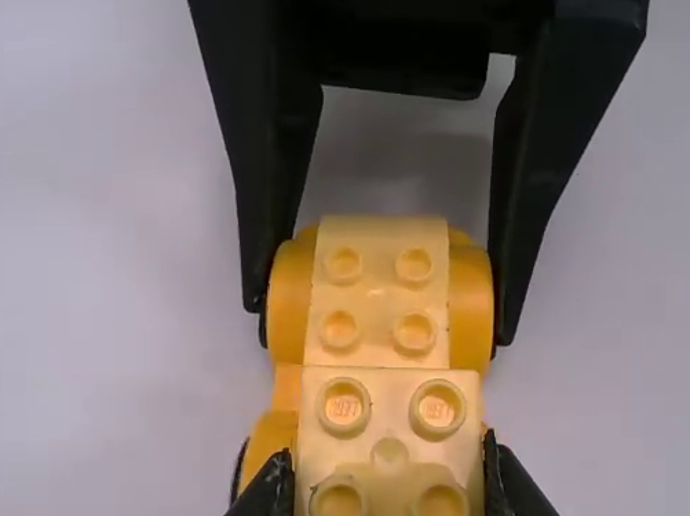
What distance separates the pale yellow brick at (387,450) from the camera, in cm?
9 cm.
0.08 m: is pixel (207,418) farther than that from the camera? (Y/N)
Y.
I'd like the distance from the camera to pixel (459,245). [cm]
13 cm.
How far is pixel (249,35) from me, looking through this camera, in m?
0.12 m.
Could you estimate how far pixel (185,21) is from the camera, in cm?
23 cm.
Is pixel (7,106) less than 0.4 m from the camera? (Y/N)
Y.
